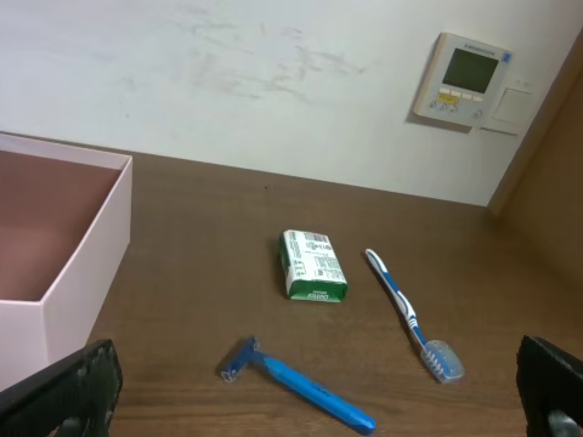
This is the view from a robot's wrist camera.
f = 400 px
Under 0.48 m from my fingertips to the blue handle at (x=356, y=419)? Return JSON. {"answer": true}
